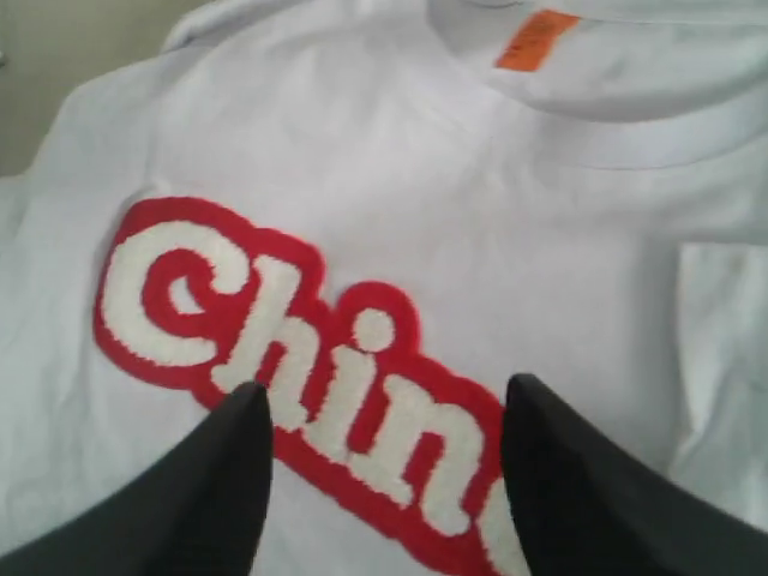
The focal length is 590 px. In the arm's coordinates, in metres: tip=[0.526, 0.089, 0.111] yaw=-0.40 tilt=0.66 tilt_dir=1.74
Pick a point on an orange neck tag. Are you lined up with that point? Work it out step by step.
Orange neck tag: pixel (537, 40)
Where the gripper would land, going straight down: (494, 407)
Offset right in the image ≈ 0.022 m
Offset up in the image ≈ 0.135 m
Image right, in the arm's axes = (cos(yaw), sin(yaw)) = (cos(-0.40), sin(-0.40)) = (0.921, -0.389)
Image up, in the arm's axes = (-sin(yaw), cos(yaw)) = (0.389, 0.921)
Move = offset right · image right + offset up · image up = 0.022 · (0.921, -0.389) + 0.135 · (0.389, 0.921) = (0.073, 0.116) m
Goal = tip + move = (0.526, 0.089) + (0.073, 0.116) = (0.599, 0.205) m
Length of the move = √(0.073² + 0.116²) = 0.137 m
Lined up (within 0.02 m)? 0.137 ≥ 0.02, so no
